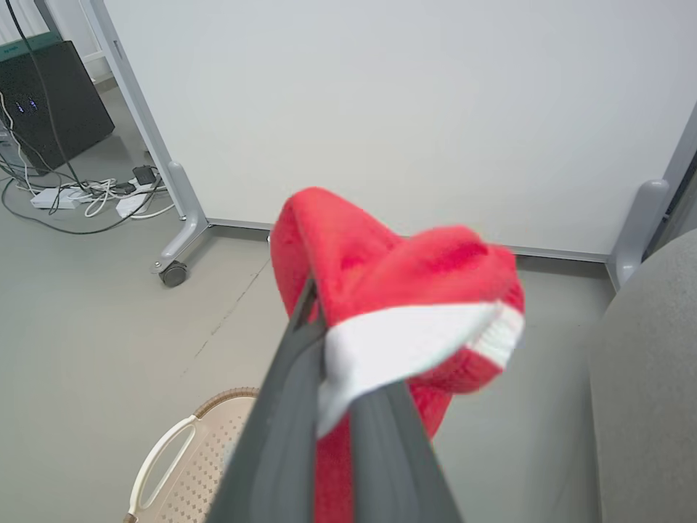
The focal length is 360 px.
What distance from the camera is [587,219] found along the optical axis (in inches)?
24.78

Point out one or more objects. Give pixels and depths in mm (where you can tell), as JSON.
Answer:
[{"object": "basket", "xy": [187, 451], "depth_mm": 426}, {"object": "cloth", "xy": [398, 283]}]

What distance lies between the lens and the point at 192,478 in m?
0.43

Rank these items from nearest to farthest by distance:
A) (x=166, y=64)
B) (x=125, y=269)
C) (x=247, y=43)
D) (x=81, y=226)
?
1. (x=247, y=43)
2. (x=166, y=64)
3. (x=125, y=269)
4. (x=81, y=226)

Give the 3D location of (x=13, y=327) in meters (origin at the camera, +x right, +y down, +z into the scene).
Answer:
(-0.808, 0.159, 0.802)

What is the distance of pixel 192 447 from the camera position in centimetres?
43.2

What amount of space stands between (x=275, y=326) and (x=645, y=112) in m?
0.71

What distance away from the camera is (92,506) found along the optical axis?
0.50m

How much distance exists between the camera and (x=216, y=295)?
31.94 inches

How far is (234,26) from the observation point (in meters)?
0.58

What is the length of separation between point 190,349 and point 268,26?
60.9 centimetres

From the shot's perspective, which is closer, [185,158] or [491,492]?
[491,492]

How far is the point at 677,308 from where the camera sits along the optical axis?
12.14 inches

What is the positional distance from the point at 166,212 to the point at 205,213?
11.64 inches

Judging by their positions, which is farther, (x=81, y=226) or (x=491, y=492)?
(x=81, y=226)

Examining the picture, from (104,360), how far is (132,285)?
22.6 cm

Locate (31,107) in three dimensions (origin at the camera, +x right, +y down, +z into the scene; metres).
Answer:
(-1.308, -0.637, 1.362)

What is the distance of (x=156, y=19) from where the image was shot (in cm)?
60.7
